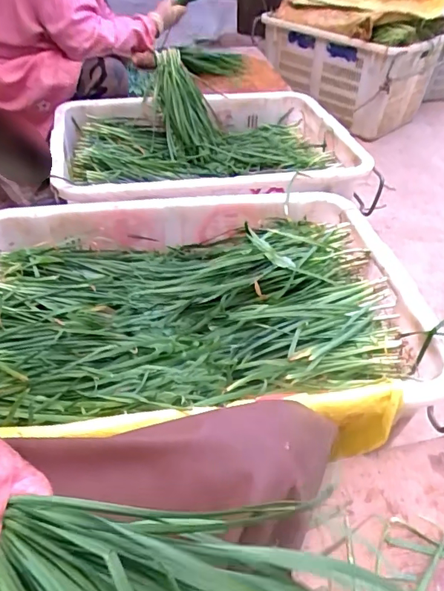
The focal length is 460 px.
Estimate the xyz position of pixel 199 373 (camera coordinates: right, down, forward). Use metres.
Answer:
(-0.031, 0.106, 0.634)

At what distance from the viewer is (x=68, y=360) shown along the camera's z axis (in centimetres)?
64.9

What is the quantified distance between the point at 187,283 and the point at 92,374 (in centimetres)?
23.9

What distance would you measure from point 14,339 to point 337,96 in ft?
5.280

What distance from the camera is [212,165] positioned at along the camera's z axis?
3.929ft

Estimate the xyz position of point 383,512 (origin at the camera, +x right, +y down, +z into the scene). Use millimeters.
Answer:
(188, 253, 540)

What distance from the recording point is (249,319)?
2.348 ft

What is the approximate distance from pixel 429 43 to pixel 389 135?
0.352 metres

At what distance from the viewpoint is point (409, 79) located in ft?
6.118

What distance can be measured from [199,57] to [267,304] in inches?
39.37

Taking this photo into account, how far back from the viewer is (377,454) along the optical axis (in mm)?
596

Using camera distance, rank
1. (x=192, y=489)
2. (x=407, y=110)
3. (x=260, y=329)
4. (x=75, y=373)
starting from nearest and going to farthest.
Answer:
(x=192, y=489) < (x=75, y=373) < (x=260, y=329) < (x=407, y=110)

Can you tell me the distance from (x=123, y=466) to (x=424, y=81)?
203.0cm

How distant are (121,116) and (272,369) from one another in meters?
0.799

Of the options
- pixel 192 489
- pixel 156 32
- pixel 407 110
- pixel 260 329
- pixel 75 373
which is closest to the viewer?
pixel 192 489

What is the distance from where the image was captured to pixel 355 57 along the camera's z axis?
5.761 feet

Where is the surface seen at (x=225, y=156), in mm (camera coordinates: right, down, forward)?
(9, -355, 1187)

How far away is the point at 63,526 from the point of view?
1.059 feet

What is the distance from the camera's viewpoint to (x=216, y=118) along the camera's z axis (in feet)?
4.149

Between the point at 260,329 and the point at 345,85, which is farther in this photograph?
the point at 345,85

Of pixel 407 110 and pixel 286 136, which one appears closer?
pixel 286 136

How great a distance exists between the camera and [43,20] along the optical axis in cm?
106.0

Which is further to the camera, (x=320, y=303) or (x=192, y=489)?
(x=320, y=303)
